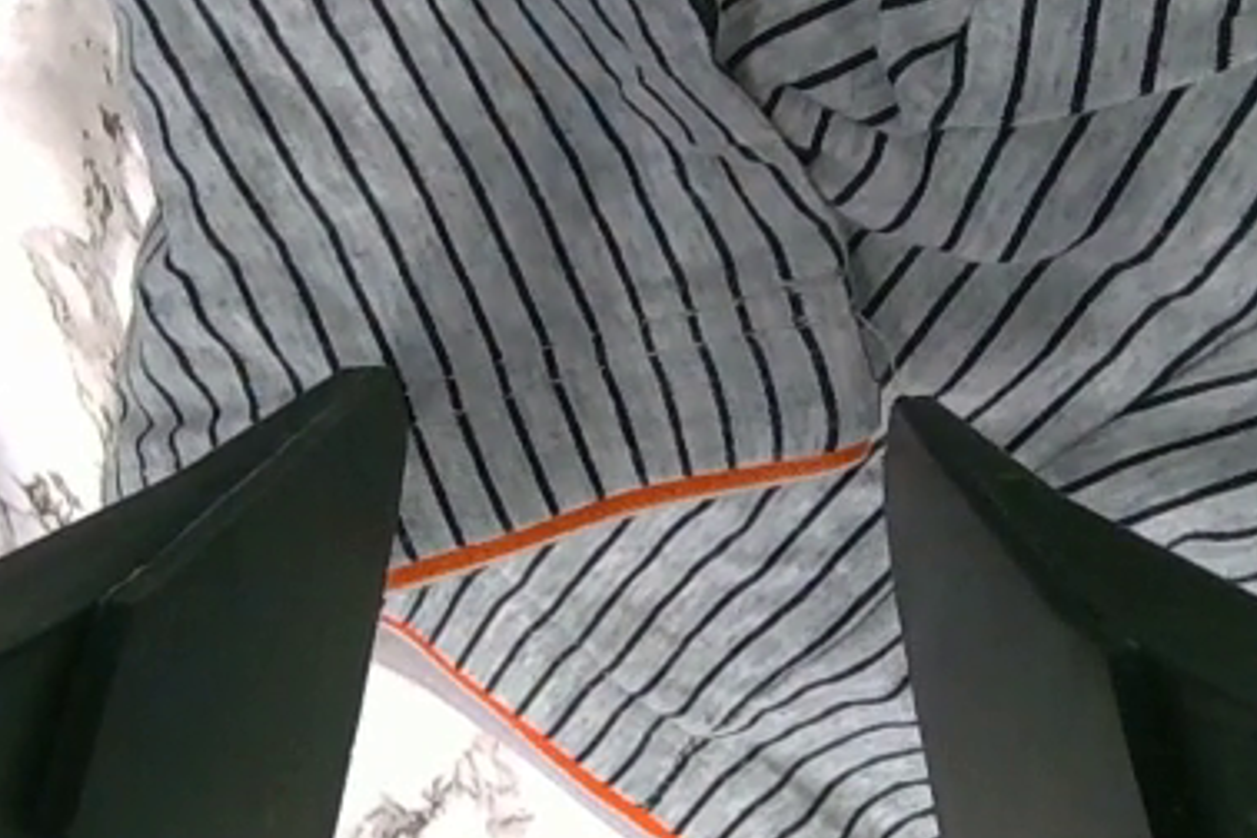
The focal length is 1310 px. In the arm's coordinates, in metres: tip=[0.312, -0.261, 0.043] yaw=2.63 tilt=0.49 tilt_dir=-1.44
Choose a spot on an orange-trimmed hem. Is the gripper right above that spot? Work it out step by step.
Orange-trimmed hem: pixel (553, 756)
Going straight down, the gripper lands at: (674, 334)
Error right in the picture ≈ -0.025 m
Error up in the picture ≈ -0.096 m
Picture right, in the arm's axes = (cos(yaw), sin(yaw)) = (cos(2.63), sin(2.63)) = (-0.872, 0.490)
Picture up, in the arm's axes = (-sin(yaw), cos(yaw)) = (-0.490, -0.872)
Move = error right * picture right + error up * picture up = -0.025 * (-0.872, 0.490) + (-0.096) * (-0.490, -0.872) = (0.069, 0.071) m
Goal = tip + move = (0.312, -0.261) + (0.069, 0.071) = (0.381, -0.190) m
Length of the move = sqrt(0.069^2 + 0.071^2) = 0.099 m
Lined up (within 0.02 m)? 0.099 >= 0.02, so no
